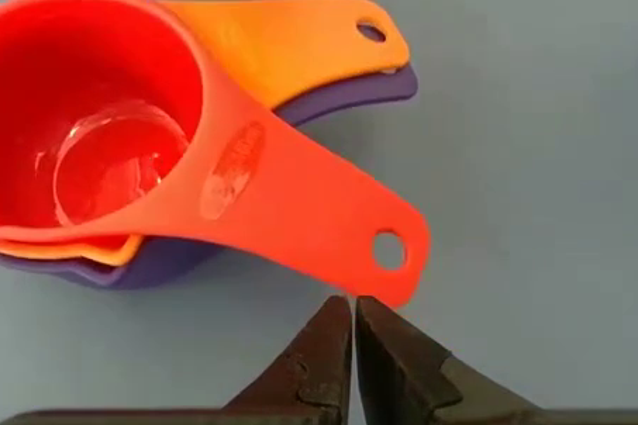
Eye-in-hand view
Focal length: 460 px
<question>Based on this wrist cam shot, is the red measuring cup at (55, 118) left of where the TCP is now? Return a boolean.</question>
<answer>true</answer>
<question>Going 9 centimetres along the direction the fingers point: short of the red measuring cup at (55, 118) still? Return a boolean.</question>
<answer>false</answer>
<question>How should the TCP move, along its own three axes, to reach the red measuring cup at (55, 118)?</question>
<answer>9.1 centimetres to the left, then 4.1 centimetres up, then 5.1 centimetres forward</answer>
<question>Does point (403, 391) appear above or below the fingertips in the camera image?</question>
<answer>below</answer>
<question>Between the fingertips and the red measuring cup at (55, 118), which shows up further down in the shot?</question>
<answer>the fingertips</answer>
